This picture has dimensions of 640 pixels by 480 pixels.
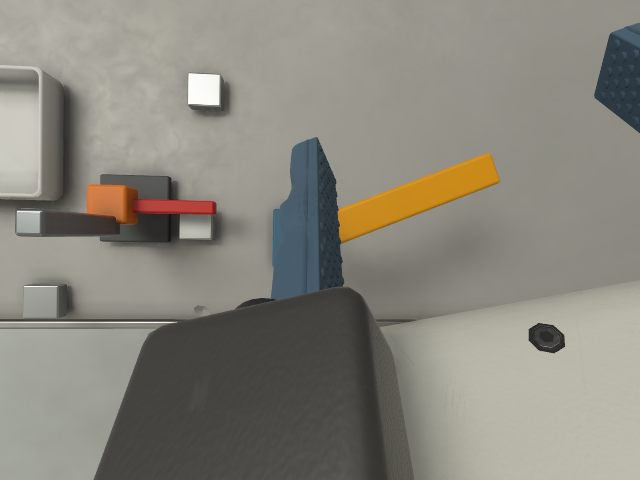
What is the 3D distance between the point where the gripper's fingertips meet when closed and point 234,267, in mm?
409

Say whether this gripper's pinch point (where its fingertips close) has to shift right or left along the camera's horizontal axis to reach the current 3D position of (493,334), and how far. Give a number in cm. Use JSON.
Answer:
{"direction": "right", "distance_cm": 2.2}

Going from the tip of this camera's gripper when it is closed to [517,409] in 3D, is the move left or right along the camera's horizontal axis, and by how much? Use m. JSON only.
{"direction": "right", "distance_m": 0.022}

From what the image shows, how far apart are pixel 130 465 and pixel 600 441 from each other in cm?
5.1

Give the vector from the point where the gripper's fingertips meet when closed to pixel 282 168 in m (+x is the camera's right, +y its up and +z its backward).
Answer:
(-0.063, 0.079, -0.379)

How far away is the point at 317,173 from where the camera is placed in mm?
109

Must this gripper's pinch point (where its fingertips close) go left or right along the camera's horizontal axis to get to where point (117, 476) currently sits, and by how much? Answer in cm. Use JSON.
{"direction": "left", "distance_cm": 2.4}

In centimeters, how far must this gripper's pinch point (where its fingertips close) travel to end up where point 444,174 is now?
24.7

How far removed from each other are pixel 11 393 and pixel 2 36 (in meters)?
1.414

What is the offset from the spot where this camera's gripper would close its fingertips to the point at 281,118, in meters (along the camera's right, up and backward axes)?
(-0.064, 0.158, -0.378)

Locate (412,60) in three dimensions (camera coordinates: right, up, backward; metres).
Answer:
(0.150, 0.290, -0.523)

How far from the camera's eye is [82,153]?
0.492 m

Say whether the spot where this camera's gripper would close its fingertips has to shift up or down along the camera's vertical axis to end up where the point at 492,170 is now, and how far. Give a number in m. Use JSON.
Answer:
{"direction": "up", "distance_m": 0.040}

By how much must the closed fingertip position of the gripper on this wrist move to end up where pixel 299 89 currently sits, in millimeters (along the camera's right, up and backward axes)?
(-36, 204, -379)

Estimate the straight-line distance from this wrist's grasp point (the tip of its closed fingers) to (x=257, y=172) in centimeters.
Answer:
39.7

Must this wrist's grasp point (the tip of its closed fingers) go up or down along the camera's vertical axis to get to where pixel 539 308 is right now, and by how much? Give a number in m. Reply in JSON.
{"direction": "down", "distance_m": 0.044}

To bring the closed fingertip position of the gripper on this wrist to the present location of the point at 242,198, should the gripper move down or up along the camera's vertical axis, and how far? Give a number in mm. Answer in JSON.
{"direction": "up", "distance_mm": 31}

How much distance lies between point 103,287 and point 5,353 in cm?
124.5

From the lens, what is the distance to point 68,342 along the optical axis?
1.284 meters

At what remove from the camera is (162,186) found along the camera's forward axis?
1.583ft
